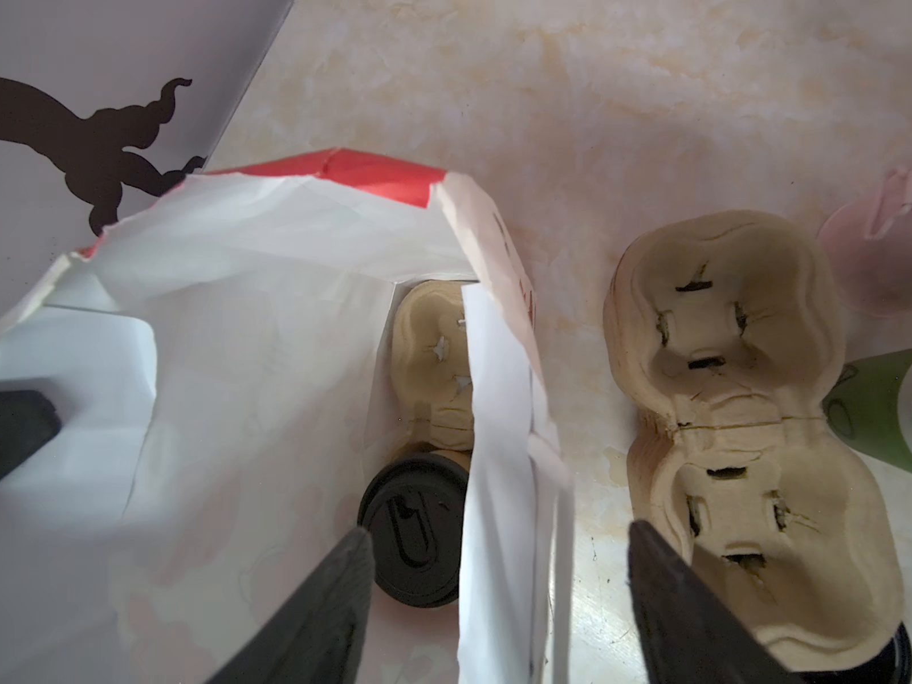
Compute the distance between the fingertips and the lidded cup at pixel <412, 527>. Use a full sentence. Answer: From the end effector fingertips to the lidded cup at pixel <412, 527> it is 0.170 m.
